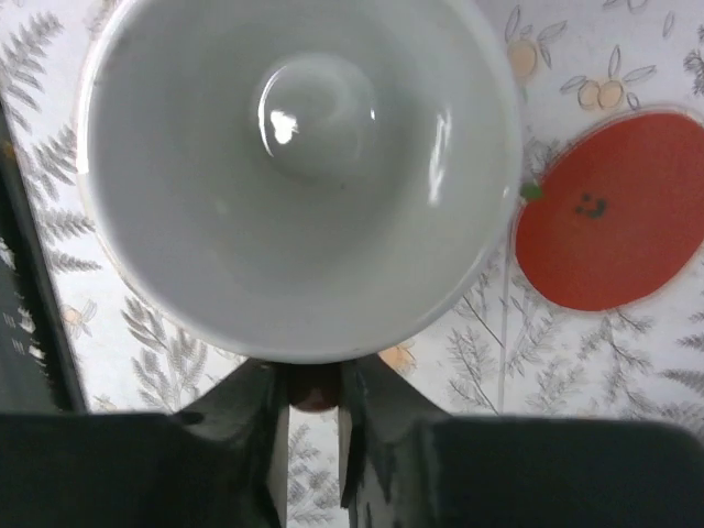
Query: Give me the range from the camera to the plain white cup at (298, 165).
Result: About 0.13m from the camera.
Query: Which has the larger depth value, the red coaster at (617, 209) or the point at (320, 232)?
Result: The farther one is the red coaster at (617, 209).
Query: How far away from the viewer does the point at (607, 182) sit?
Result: 0.20m, roughly.
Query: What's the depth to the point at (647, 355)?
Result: I'd estimate 0.23m.
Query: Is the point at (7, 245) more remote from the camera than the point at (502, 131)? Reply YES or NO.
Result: YES.
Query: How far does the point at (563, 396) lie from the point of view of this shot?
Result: 0.24m or so.
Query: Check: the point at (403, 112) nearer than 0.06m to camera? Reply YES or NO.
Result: NO.
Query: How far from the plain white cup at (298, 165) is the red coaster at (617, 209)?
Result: I get 0.14m.
